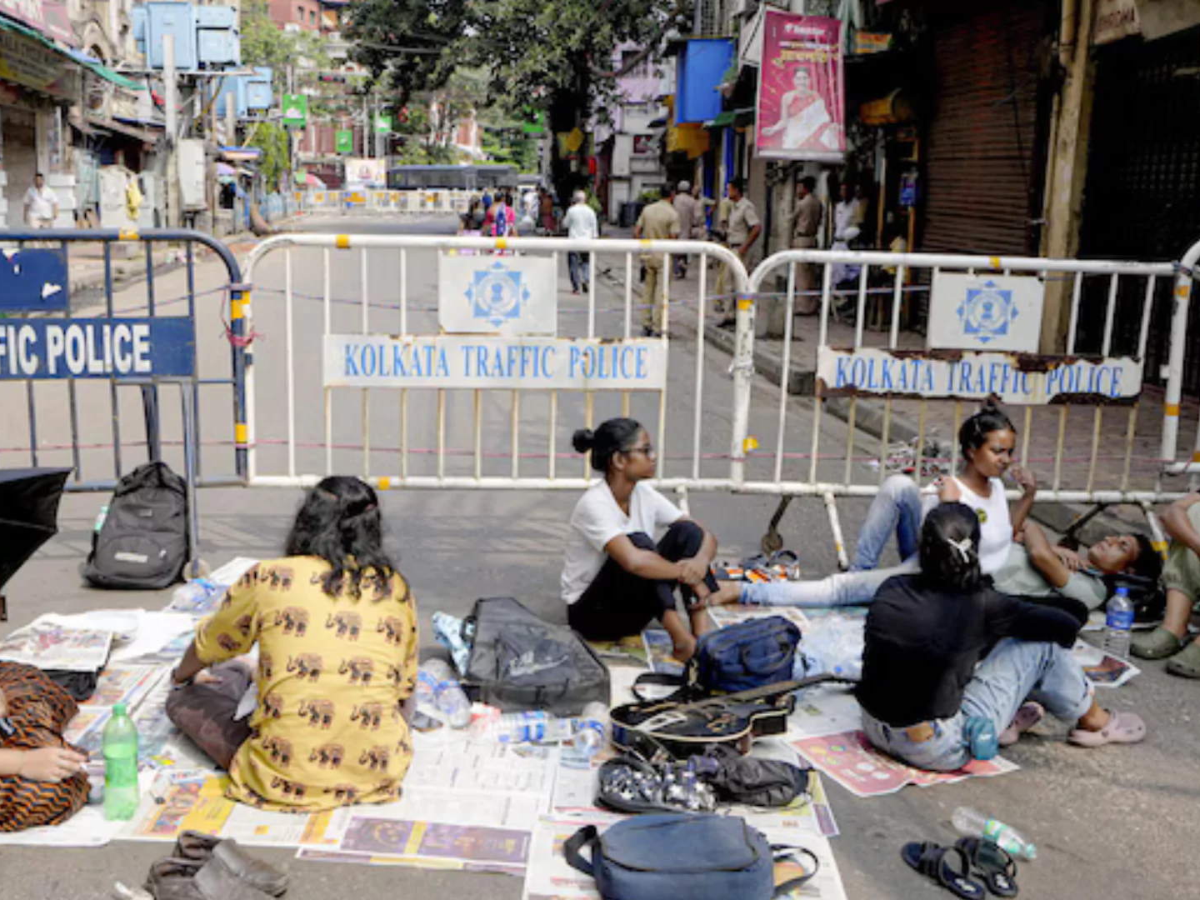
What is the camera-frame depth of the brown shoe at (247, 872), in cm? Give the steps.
Edges: (215, 846), (287, 891)
Real size across the view ≈ 22.7 cm
Size in the image = √((287 − 215)² + (891 − 846)²) = 85 px
Focal length ≈ 1260 px
Depth = focal length × real size / size in the image = 1260 × 22.7 / 85 = 336.5 cm
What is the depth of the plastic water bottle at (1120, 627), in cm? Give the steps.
Edges: (1122, 586), (1116, 656)
Real size across the view ≈ 30.0 cm
Size in the image = √((1122 − 1116)² + (656 − 586)²) = 70 px
Depth = focal length × real size / size in the image = 1260 × 30.0 / 70 = 540.0 cm
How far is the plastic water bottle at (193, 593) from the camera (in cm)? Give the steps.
Edges: (167, 609), (227, 585)
Real size across the view ≈ 29.7 cm
Size in the image = √((227 − 167)² + (609 − 585)²) = 65 px
Depth = focal length × real size / size in the image = 1260 × 29.7 / 65 = 575.7 cm
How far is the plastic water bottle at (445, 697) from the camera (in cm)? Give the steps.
Edges: (441, 659), (441, 726)
Real size across the view ≈ 24.4 cm
Size in the image = 726 − 659 = 67 px
Depth = focal length × real size / size in the image = 1260 × 24.4 / 67 = 458.9 cm
